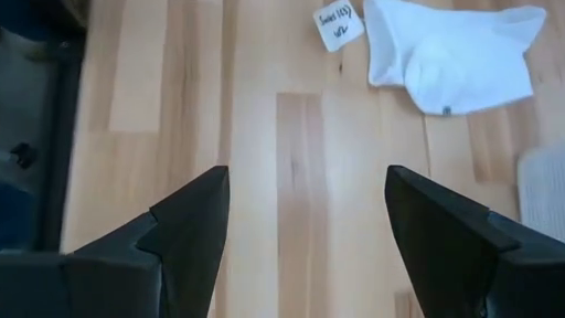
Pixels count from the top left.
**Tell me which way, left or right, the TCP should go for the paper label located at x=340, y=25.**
right

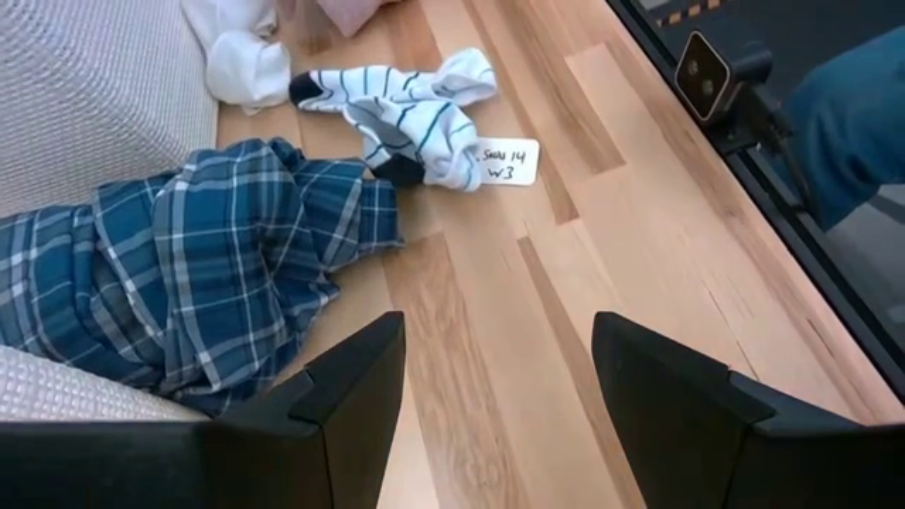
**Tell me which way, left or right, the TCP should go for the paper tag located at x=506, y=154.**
right

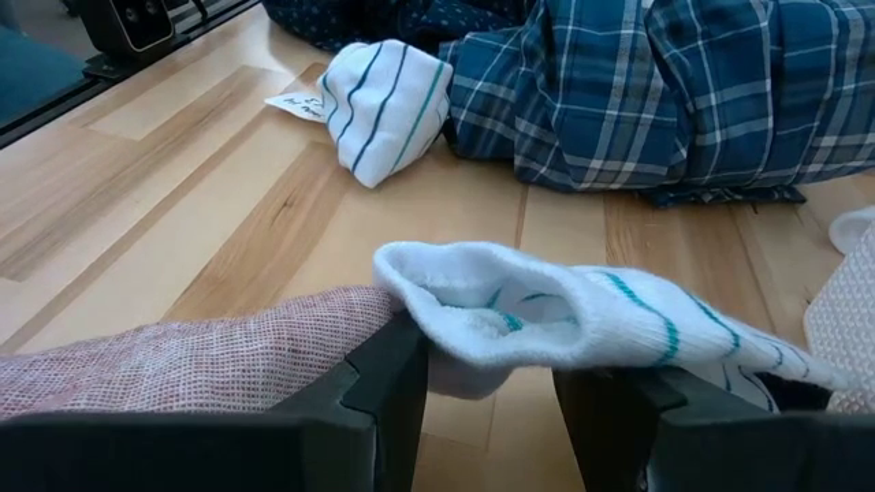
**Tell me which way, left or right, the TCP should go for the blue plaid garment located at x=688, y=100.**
right

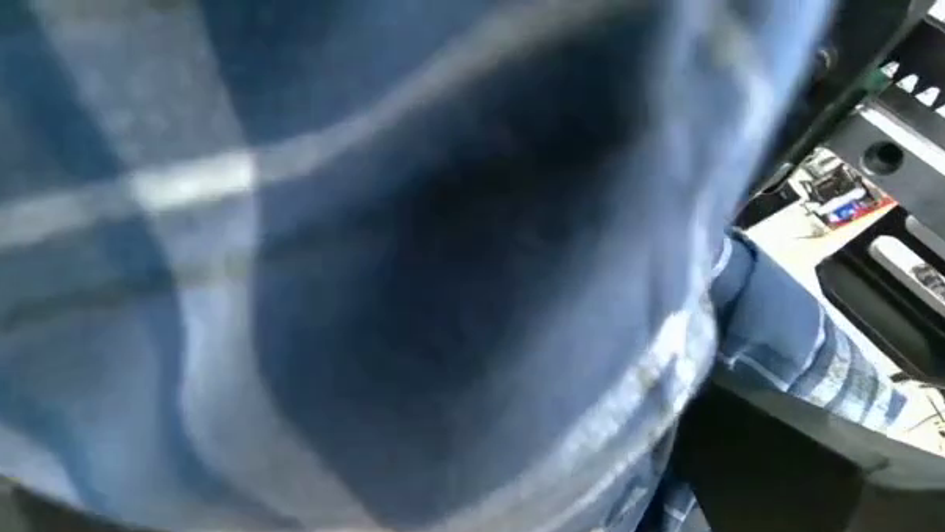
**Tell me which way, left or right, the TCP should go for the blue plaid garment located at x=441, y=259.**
left

